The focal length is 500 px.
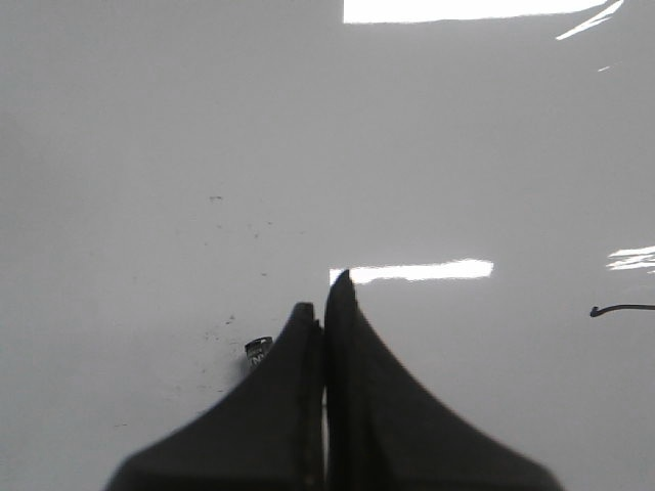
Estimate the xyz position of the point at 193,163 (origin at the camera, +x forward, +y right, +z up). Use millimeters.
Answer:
(390, -104, 46)

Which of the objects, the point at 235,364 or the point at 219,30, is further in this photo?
the point at 219,30

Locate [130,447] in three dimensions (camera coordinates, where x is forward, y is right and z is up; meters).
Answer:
(0.356, -0.139, -0.158)

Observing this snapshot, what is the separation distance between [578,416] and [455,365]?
101 mm

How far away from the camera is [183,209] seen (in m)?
0.384

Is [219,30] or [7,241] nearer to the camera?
[7,241]

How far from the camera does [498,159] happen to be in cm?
40.6

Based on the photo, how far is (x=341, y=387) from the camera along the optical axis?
0.093 metres

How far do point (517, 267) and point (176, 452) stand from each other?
1.227 feet

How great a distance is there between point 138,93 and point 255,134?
3.79 inches

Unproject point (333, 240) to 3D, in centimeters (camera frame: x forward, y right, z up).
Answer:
(38.7, 0.4, -1.4)

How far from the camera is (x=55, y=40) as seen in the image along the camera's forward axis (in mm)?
399

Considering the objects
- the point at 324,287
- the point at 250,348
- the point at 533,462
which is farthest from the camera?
the point at 324,287

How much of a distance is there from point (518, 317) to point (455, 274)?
58mm

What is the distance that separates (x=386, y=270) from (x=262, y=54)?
0.652 ft

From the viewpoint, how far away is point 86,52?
1.308 ft

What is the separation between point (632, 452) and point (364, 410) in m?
0.404

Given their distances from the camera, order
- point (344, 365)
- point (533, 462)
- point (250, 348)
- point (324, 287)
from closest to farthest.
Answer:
point (533, 462) → point (344, 365) → point (250, 348) → point (324, 287)

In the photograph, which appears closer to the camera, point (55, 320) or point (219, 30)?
point (55, 320)

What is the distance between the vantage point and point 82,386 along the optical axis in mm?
360

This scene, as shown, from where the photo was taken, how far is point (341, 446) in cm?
8.5

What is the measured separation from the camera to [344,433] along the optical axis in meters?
0.084

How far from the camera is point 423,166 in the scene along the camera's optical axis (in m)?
0.401
